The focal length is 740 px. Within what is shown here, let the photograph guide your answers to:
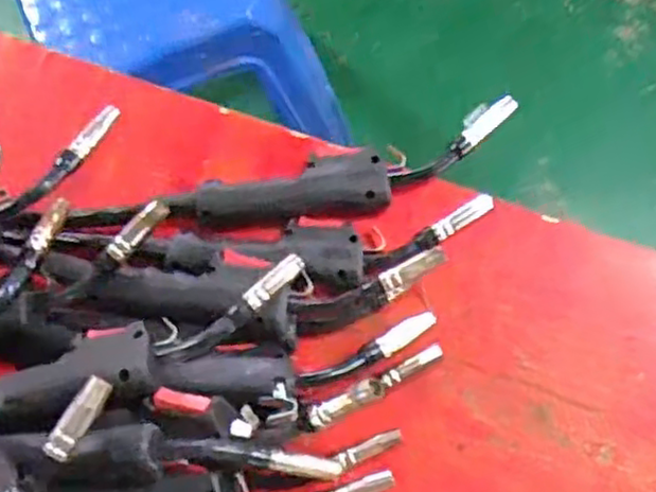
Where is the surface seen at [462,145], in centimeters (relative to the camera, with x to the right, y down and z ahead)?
(11.0, -8.2, 59.8)

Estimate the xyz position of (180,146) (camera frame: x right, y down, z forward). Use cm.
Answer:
(-12.4, -8.4, 63.1)

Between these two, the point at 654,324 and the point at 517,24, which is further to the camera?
the point at 517,24

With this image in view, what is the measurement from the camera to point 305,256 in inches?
22.69

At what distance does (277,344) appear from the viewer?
55.0 cm

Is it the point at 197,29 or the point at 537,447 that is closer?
the point at 537,447

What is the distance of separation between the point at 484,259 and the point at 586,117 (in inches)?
39.70

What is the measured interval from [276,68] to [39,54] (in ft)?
1.299

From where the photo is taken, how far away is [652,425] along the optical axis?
0.547 metres

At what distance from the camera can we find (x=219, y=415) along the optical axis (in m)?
0.518

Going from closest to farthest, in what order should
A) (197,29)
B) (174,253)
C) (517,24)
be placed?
(174,253)
(197,29)
(517,24)

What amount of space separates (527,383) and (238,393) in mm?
219

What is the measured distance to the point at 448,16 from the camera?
1.490 m

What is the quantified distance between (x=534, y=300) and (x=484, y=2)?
3.455 feet

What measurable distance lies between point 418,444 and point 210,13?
633mm

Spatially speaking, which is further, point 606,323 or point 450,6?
point 450,6

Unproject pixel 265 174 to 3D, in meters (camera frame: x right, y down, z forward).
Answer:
(-0.051, -0.059, 0.609)

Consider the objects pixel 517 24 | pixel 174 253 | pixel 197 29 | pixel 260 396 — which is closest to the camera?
pixel 260 396

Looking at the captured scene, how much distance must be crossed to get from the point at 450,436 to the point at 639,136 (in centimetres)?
105.9

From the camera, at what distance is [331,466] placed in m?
0.515

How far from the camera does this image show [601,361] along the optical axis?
0.563 metres

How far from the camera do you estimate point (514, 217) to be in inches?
23.15

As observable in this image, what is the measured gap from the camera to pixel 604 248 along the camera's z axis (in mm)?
577
